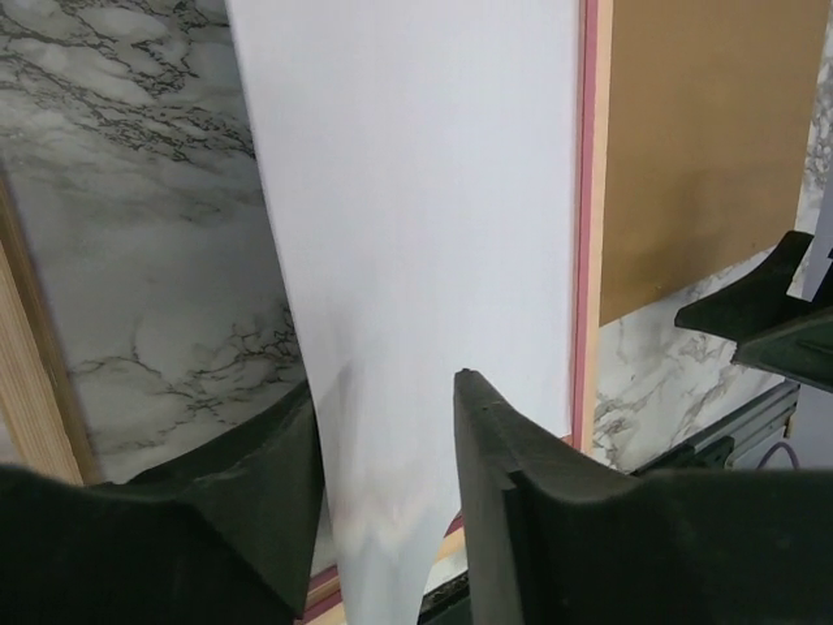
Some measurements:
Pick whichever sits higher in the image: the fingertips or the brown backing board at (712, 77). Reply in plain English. The brown backing board at (712, 77) is higher in the image.
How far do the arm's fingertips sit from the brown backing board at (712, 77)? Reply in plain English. The straight-line distance between the gripper tips and the brown backing board at (712, 77) is 17.1 inches.
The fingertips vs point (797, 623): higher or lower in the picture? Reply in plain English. In the picture, the fingertips appear higher than point (797, 623).
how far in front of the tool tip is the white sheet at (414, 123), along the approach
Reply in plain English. Along where the gripper points, the separation between its tips and the white sheet at (414, 123) is 5.7 inches.
